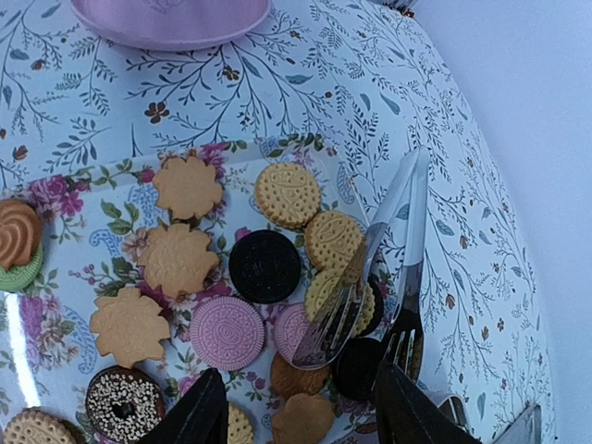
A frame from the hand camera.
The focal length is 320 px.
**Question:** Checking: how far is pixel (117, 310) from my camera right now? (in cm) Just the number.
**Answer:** 14.3

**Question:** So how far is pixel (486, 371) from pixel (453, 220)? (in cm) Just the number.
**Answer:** 17.4

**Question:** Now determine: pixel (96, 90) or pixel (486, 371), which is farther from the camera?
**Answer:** pixel (486, 371)

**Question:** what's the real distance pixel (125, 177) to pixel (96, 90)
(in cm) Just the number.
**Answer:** 8.2

